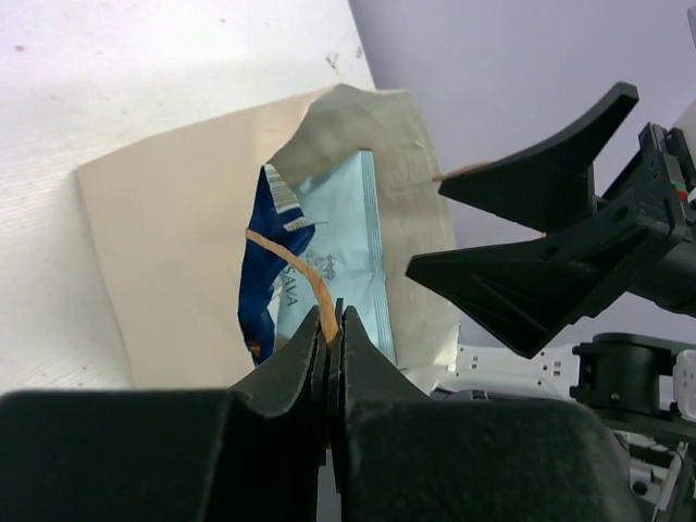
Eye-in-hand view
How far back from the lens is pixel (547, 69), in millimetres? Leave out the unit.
649

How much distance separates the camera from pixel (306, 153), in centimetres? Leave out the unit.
35.4

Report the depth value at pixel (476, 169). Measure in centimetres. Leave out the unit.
28.0

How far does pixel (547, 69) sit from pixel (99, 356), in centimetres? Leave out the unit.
71.8

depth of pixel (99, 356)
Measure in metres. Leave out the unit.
0.425

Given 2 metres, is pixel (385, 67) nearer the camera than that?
Yes.

